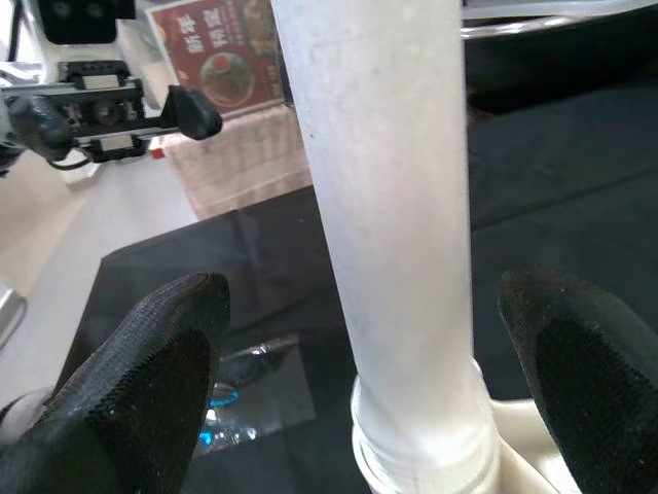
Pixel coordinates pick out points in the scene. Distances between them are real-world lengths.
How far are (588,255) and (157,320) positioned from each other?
0.267 meters

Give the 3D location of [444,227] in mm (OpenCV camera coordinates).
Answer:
(25, -3, 93)

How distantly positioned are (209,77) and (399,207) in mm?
690

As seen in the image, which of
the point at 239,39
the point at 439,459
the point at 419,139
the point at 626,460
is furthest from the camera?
the point at 239,39

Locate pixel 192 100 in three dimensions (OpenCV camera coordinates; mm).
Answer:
(-80, -83, 241)

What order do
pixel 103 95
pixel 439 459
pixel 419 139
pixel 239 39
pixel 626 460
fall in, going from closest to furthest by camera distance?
pixel 626 460
pixel 419 139
pixel 439 459
pixel 103 95
pixel 239 39

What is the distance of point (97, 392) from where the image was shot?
58 millimetres

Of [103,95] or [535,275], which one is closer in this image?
[535,275]

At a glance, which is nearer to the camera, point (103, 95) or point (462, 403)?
point (462, 403)

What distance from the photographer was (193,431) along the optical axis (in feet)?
0.247

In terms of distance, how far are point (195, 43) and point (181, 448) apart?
71.0 centimetres

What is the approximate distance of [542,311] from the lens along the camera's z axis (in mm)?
80

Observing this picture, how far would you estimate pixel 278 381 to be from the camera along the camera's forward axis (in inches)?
9.02

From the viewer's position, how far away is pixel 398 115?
8.1cm

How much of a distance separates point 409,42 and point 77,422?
0.080 meters

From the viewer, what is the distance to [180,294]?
7.9cm

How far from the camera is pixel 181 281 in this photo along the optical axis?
8.5 cm

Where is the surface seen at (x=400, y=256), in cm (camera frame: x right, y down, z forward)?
(1.6, 0.3, 9.3)

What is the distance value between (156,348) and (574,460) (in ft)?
0.237

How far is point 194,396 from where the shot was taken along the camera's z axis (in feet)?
0.252

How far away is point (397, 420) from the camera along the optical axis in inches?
4.47

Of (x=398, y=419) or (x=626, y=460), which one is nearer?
(x=626, y=460)

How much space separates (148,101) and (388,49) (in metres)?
0.239
